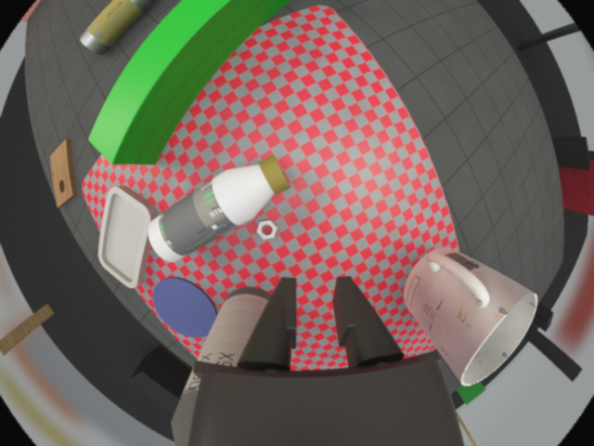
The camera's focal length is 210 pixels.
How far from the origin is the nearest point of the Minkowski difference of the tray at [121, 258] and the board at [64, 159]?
8 cm.
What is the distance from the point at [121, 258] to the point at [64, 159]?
17 cm.
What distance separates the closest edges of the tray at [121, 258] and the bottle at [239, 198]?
1 cm.
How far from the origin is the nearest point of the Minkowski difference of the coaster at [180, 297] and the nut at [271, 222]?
10 cm.
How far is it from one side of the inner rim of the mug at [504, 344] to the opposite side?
10 cm.
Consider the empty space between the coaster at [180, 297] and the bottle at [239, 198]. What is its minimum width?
4 cm.
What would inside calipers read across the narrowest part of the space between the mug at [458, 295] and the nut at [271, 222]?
14 cm.
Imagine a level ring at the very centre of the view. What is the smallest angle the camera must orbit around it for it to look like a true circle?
13°.
